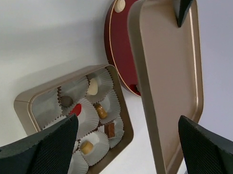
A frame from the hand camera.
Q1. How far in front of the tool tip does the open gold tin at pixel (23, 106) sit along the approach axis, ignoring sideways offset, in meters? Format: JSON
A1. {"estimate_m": 0.07}

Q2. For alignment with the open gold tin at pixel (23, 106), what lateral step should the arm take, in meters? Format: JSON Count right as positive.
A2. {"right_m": -0.15}

